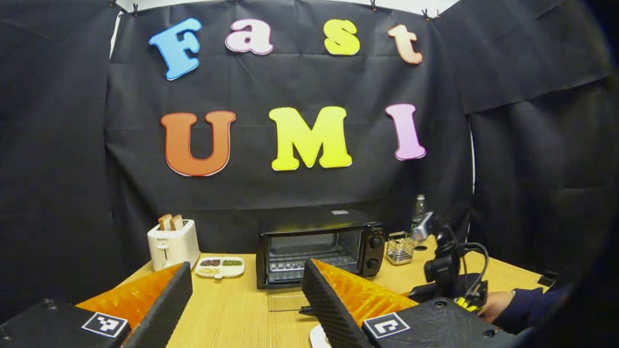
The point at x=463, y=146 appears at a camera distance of 106.3 cm.
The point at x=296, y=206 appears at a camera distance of 100.7 cm.
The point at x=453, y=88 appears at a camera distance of 108.6 cm.
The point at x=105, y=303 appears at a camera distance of 6.8 cm.
